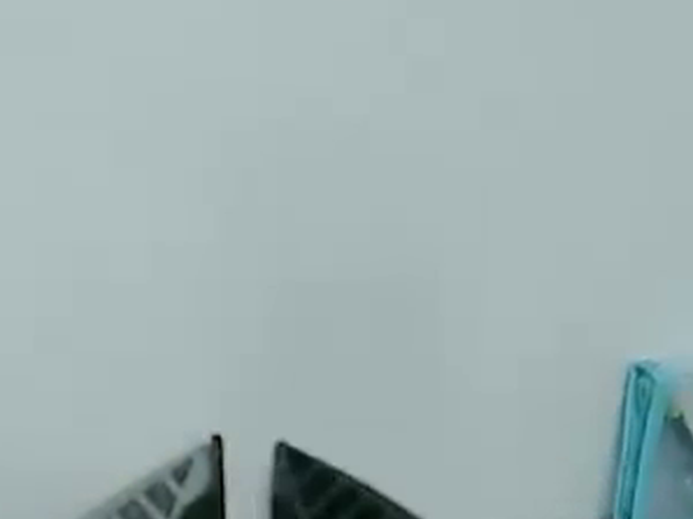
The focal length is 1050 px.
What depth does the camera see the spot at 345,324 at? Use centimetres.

56.4 cm.

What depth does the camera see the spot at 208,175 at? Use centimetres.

49.5 cm.

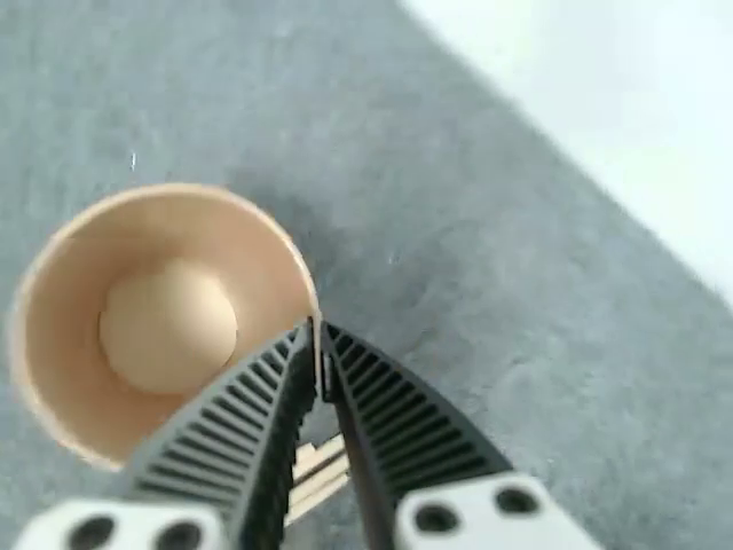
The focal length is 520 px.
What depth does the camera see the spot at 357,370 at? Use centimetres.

11.3 cm.

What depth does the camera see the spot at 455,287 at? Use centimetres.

26.1 cm.

